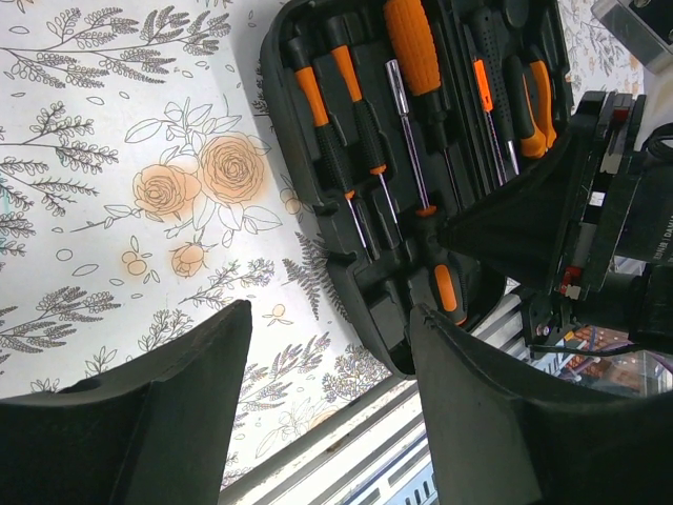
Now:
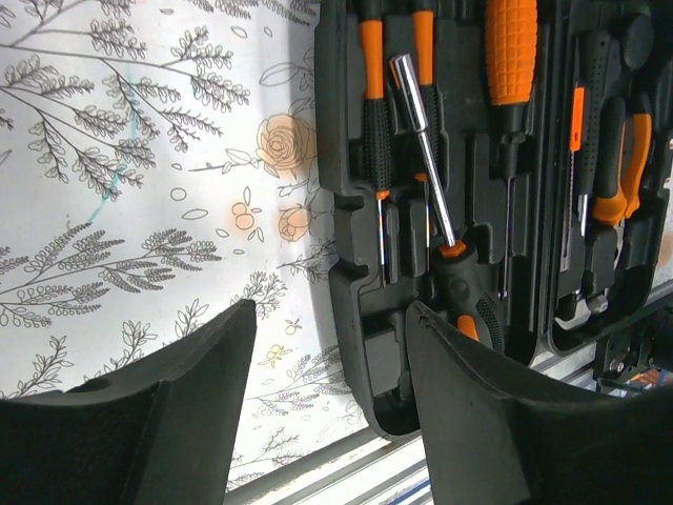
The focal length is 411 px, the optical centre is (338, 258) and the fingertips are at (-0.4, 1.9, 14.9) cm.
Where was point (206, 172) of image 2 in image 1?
[89, 229]
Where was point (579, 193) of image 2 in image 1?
[504, 141]
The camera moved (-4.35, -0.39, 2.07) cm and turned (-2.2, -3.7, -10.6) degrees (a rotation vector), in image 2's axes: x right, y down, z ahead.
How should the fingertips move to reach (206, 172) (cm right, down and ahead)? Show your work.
Same point in image 1: (89, 229)
Lens distortion: small
With the camera's turn undone = (89, 229) rotated by (2.2, 3.7, 10.6) degrees = (133, 173)
Shift in x = 133 - 206 = -73 px
Pixels from centre = 133 - 338 = -205 px
Depth = (focal length * move right - pixels from centre * move ahead) / shift = (411 * (-4.35) - (-205) * 2.07) / (-73) = (-1787.85 - (-424.35)) / (-73) = -1363.5 / (-73) = 18.7 cm
Right of the camera = (x - centre x) * depth / focal length = (206 - 338) * 18.7 / 411 = -6.0 cm
Down from the camera = (y - centre y) * depth / focal length = (172 - 258) * 18.7 / 411 = -3.9 cm
Offset = (right, down, depth) - fingertips = (-6.0, -3.9, 18.7) - (-0.4, 1.9, 14.9) = (-5.6, -5.8, 3.8) cm
Would closing now pinch that exact spot? no
